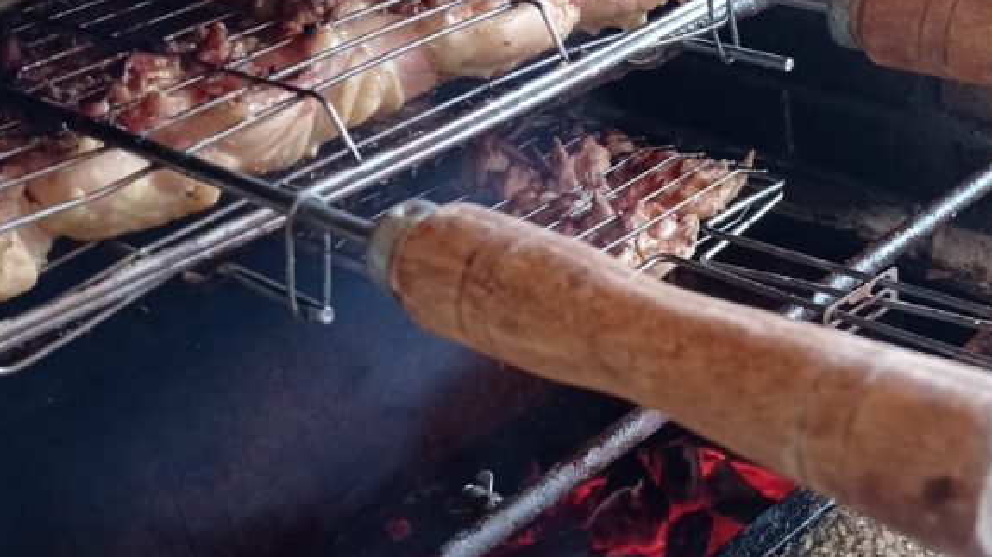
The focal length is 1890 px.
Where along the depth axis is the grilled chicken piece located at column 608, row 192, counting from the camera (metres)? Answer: ~1.032 m
